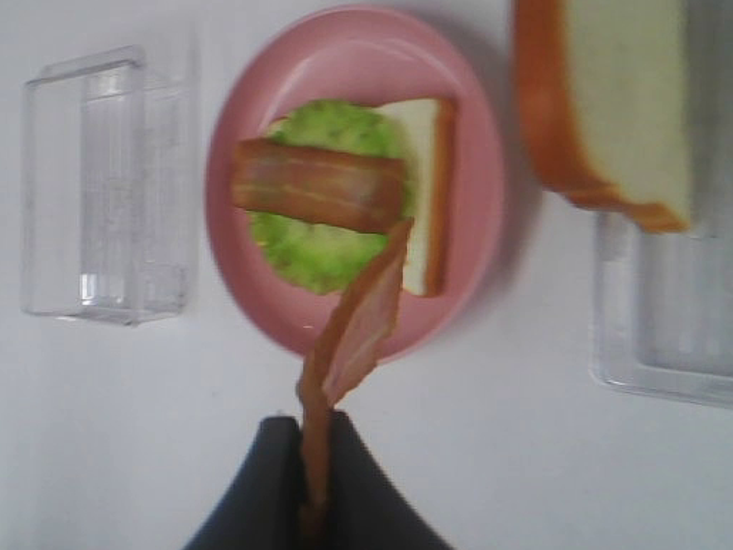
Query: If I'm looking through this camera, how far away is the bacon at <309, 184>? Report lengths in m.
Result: It's 0.412 m away.
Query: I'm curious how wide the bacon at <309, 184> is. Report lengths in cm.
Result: Somewhere near 4.3 cm.
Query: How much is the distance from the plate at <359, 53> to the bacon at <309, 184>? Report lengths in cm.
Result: About 8.7 cm.
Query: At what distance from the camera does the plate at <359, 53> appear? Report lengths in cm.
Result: It's roughly 42.7 cm from the lens.
